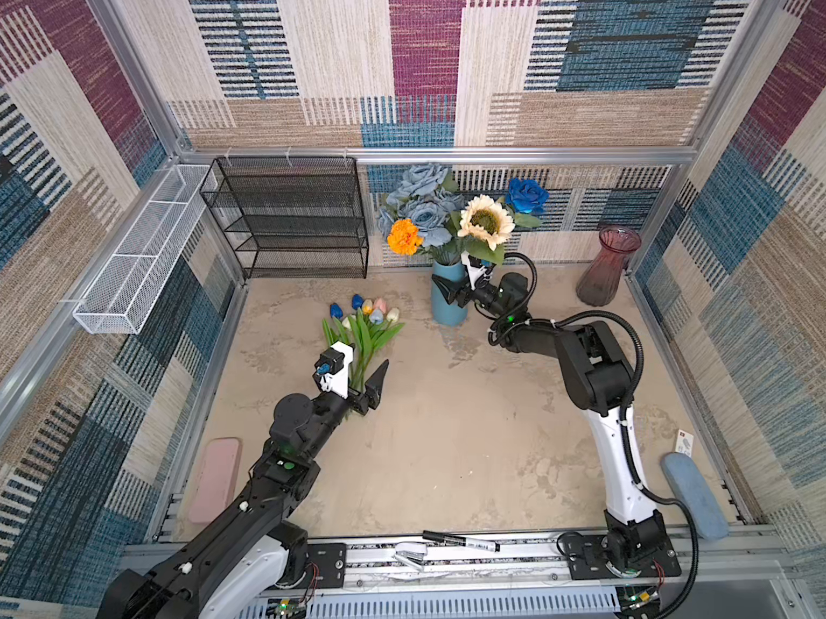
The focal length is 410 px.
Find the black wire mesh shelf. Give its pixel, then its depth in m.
(284, 216), 1.122 m
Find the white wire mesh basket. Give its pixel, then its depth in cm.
(122, 295), 71.8 cm
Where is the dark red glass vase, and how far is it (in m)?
(599, 285), 1.081 m
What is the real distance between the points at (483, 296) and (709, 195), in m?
0.576
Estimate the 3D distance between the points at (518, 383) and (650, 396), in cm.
30.6
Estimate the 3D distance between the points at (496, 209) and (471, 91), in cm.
31.8
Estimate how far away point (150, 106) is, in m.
0.849
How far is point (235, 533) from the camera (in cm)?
50.1
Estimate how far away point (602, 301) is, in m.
1.129
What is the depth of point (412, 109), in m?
0.906
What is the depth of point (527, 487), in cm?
83.8
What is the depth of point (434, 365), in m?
1.037
